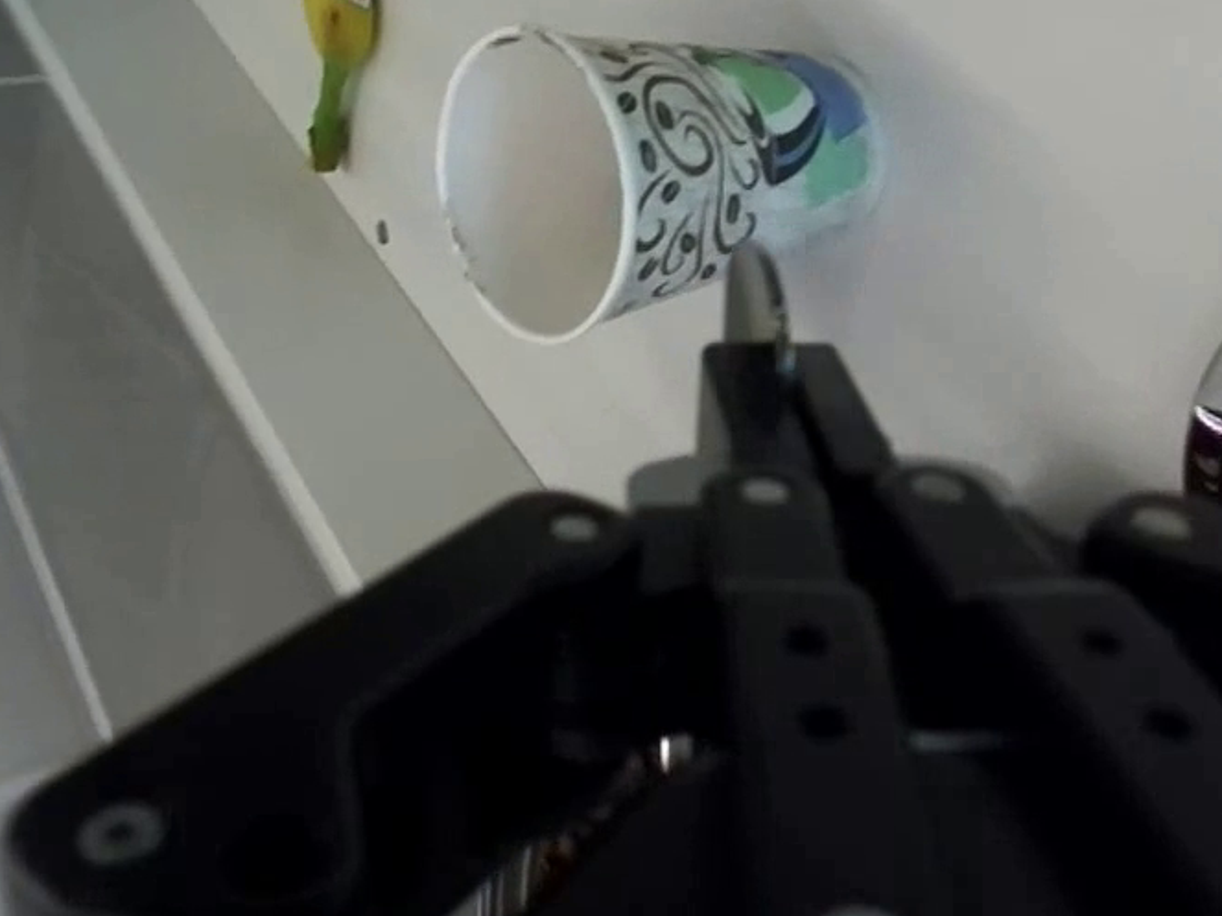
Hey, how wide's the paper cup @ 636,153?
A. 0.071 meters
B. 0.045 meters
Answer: A
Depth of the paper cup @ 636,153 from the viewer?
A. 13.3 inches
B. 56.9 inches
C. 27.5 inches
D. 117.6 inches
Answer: A
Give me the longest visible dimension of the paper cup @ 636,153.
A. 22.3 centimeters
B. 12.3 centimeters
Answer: B
